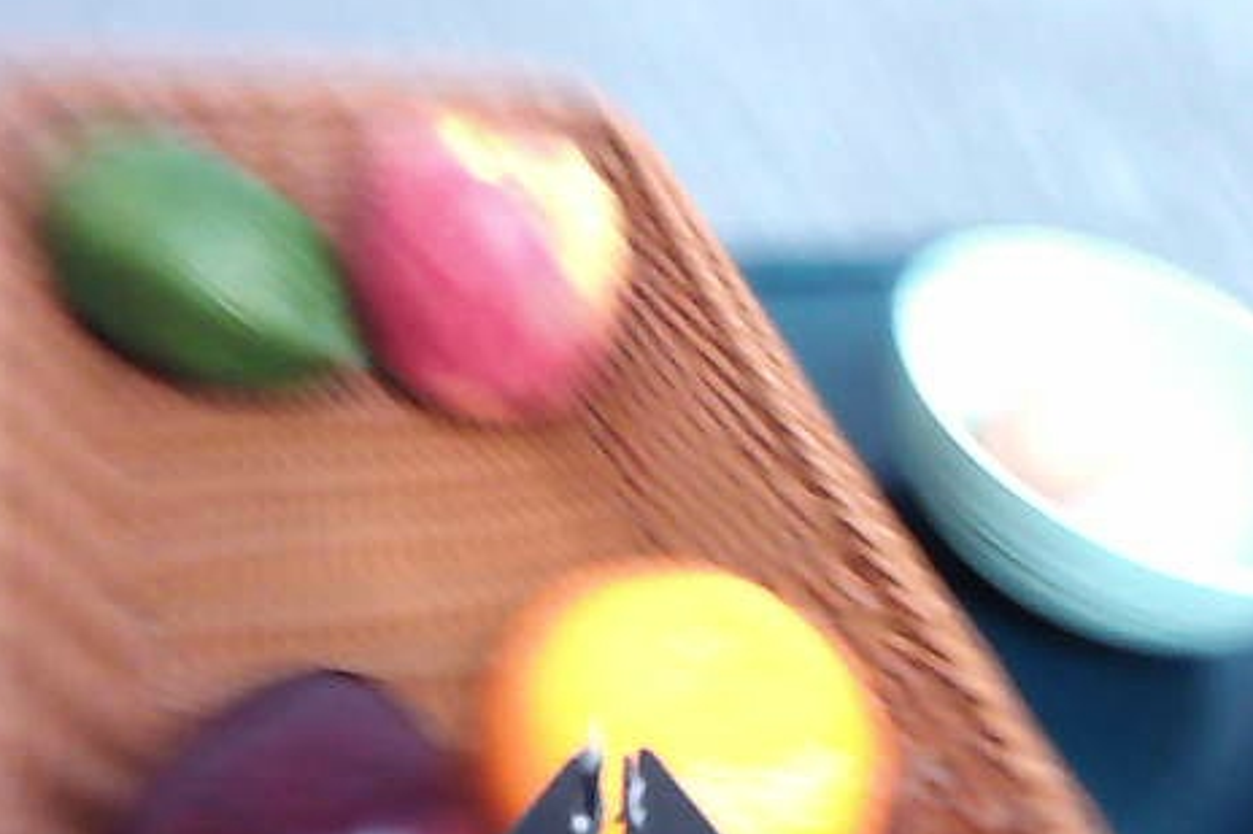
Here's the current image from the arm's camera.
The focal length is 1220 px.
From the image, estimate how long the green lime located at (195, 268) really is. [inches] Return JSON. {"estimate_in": 3.6}
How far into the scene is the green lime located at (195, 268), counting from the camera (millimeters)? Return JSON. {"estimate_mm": 305}
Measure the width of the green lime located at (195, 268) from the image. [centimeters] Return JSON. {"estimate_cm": 5.6}
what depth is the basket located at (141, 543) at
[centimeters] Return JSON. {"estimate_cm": 29.9}
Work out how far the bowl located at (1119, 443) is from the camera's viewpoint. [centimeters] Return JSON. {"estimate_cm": 40.7}
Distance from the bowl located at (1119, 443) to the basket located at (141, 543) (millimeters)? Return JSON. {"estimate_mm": 303}
